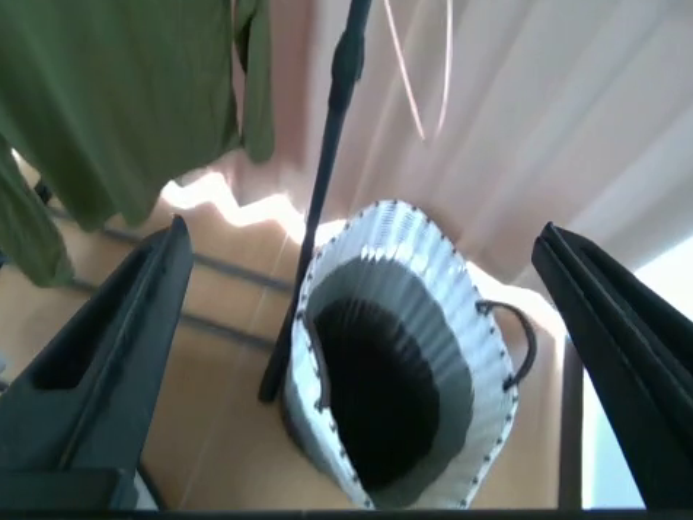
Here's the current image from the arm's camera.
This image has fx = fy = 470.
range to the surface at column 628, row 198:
96.6 cm
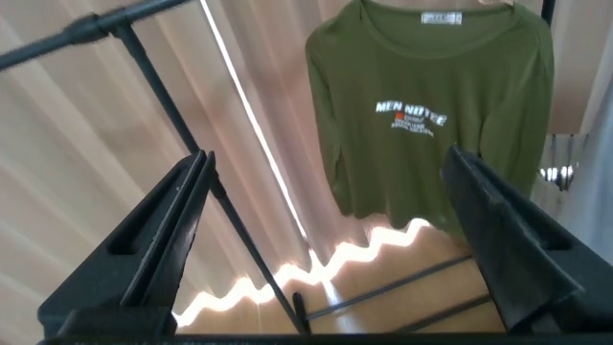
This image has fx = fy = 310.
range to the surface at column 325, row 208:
115.8 cm
